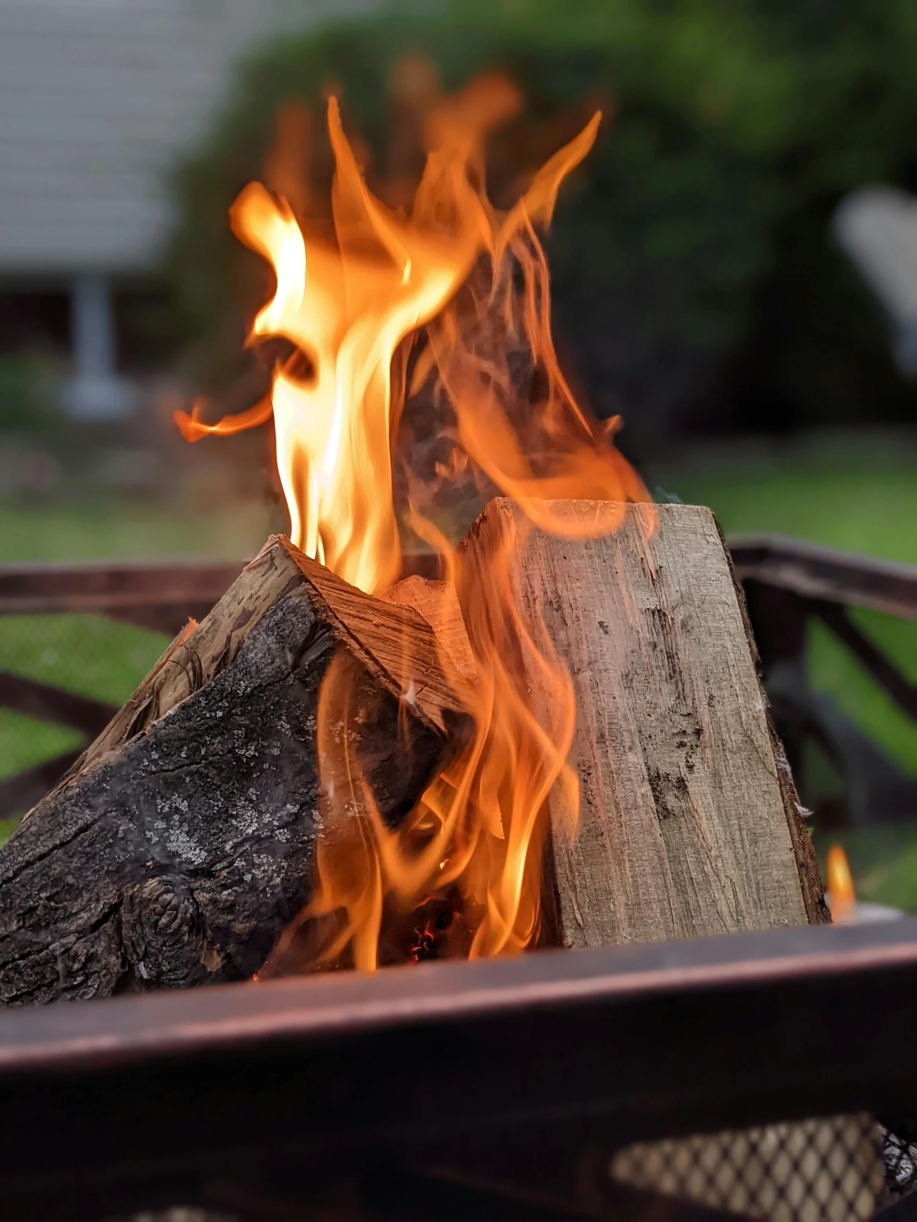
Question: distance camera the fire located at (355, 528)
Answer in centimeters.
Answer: 103.3

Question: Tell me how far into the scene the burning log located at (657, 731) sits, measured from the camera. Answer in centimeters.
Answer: 89.5

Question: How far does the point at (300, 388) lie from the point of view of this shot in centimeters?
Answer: 103.8

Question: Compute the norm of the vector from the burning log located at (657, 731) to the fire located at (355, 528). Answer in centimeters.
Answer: 23.7

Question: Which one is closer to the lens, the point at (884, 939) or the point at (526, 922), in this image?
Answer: point at (884, 939)

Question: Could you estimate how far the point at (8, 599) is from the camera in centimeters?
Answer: 129.9

